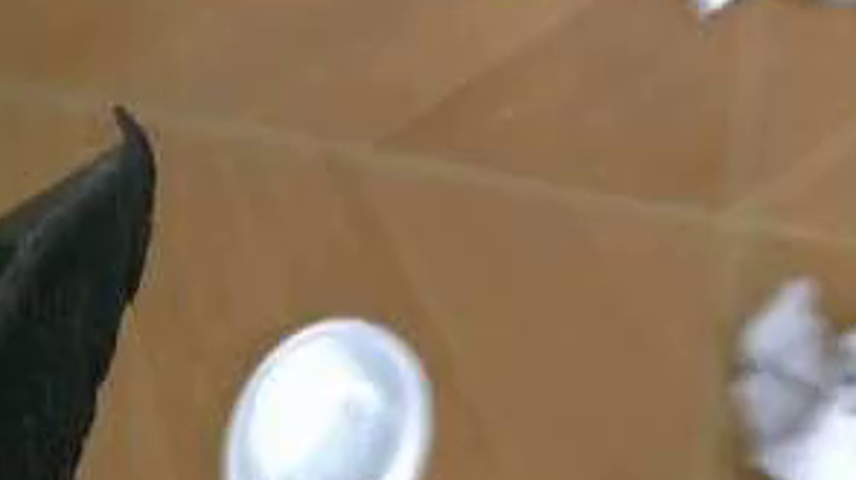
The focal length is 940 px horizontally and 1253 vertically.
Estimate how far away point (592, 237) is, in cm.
47.6
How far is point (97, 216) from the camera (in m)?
0.091
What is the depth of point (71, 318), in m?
0.086
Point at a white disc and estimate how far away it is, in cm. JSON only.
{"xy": [324, 440], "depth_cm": 43.3}
